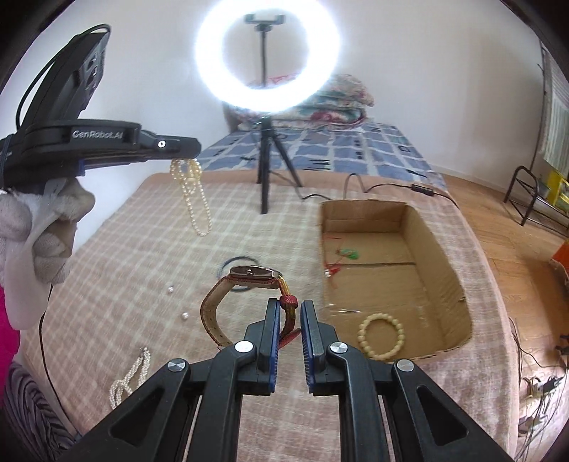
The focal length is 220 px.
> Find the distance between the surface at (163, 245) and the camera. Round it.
Around 0.39 m
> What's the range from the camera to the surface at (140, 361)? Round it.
Around 0.22 m
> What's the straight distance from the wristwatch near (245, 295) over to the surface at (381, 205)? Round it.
Around 0.26 m
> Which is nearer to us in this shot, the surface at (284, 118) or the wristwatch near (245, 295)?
The wristwatch near (245, 295)
